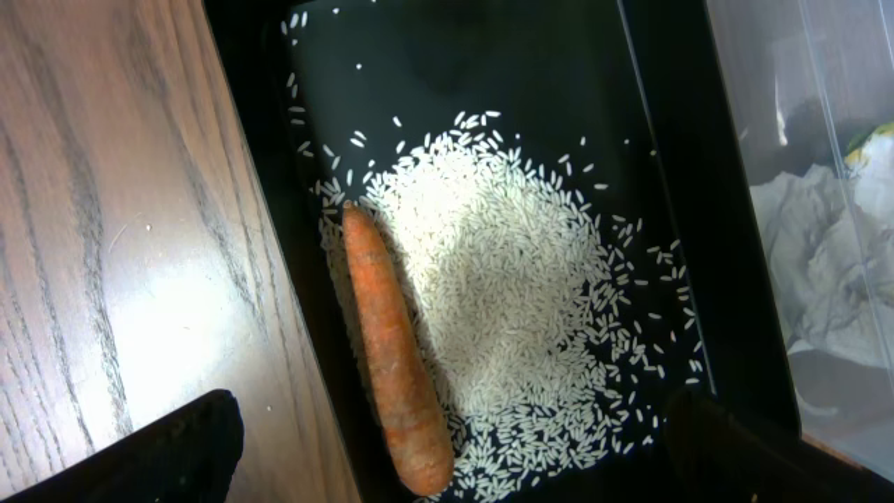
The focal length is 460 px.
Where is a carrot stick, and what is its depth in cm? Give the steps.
Location: (416, 438)
Endpoints: (367, 357), (415, 343)
Size in the image = √((415 − 367)² + (357 − 343)²) = 50 px
Real size ≈ 2.1 cm
Depth = focal length × real size ÷ size in the image = 460 × 2.1 ÷ 50 = 19.3 cm
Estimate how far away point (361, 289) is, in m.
0.190
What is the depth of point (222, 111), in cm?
19.5
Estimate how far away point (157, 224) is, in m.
0.194
